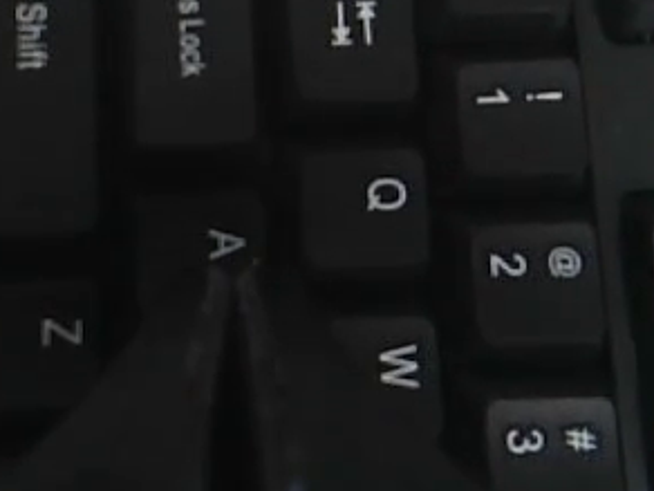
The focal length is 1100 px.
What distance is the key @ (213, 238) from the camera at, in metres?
Estimated at 0.125 m.

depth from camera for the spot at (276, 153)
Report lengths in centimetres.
Somewhere near 12.6 cm.

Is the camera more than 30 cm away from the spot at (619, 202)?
No

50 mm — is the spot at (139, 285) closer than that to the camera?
No

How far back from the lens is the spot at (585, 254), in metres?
It's about 0.129 m away.

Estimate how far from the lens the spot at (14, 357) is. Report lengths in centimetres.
Maybe 12.2 cm.

